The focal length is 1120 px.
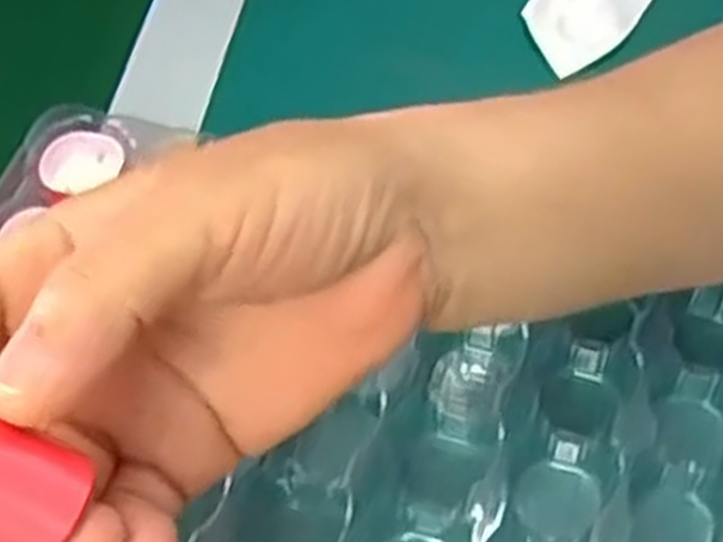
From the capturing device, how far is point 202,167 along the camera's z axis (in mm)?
267

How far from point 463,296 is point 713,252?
9.5 cm

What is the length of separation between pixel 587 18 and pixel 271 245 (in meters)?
0.289

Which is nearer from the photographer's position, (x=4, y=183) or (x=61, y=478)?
(x=61, y=478)

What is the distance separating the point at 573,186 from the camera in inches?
12.37

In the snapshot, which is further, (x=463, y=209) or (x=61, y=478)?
(x=463, y=209)

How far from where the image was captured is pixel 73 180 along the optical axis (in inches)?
17.42

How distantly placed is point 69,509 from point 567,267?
155mm

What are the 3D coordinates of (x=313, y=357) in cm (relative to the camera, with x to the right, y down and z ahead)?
(-1.1, 2.1, 28.7)

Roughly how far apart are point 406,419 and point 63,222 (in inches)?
6.09

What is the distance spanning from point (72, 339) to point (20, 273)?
0.148 ft

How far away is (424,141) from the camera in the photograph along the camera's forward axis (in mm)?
302

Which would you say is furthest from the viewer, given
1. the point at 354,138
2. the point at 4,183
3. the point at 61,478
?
the point at 4,183

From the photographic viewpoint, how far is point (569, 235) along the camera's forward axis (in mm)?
319

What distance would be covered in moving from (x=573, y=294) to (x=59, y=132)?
217 mm

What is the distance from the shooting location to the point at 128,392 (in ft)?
0.923

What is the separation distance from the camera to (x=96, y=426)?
0.916 ft

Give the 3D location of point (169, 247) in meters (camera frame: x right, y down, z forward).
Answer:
(-0.040, -0.005, 0.241)

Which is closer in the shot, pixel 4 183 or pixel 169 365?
pixel 169 365

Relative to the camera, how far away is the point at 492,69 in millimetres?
543

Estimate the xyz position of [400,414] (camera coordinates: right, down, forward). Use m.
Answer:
(0.014, 0.048, 0.385)

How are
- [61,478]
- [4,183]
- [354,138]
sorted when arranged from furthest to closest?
1. [4,183]
2. [354,138]
3. [61,478]

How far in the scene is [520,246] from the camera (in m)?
0.311
